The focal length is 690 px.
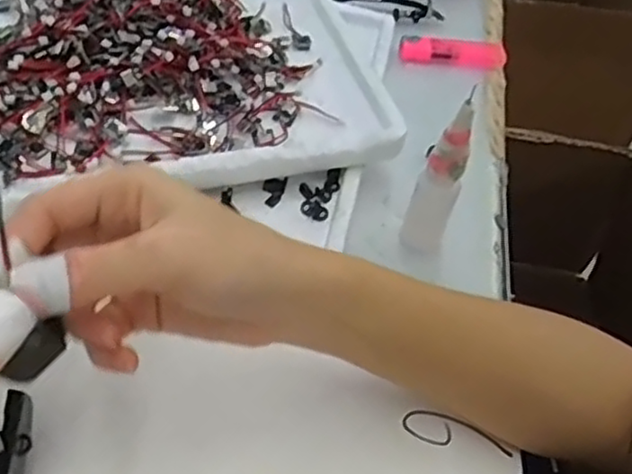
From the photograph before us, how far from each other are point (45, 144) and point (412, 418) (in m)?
0.243

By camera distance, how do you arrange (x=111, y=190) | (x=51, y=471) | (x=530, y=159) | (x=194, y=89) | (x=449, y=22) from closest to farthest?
(x=111, y=190)
(x=51, y=471)
(x=194, y=89)
(x=449, y=22)
(x=530, y=159)

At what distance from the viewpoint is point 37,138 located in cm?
37.6

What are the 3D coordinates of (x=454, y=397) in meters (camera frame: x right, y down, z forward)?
(0.062, 0.072, 0.310)

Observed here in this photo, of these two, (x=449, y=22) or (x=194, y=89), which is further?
(x=449, y=22)

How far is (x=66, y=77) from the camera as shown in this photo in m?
0.393

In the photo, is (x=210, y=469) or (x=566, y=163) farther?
(x=566, y=163)

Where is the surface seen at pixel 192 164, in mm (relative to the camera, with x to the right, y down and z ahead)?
(-67, -39, 376)

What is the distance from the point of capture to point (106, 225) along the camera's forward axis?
0.842 feet

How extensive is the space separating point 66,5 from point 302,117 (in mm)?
162

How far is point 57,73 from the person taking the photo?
15.92 inches

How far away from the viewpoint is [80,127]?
38.7cm

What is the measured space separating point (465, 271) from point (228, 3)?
0.733 feet

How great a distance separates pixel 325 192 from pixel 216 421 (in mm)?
156

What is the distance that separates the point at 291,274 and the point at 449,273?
0.177 m

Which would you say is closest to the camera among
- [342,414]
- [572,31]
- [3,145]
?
[342,414]

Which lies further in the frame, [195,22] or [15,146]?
[195,22]

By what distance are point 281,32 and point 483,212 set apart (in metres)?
0.181

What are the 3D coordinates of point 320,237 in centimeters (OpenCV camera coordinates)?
(0.2, 0.0, 39.6)

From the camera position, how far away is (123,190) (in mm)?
253

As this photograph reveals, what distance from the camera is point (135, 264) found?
0.762ft

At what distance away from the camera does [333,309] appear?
27.3 centimetres

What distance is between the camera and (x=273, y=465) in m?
0.316
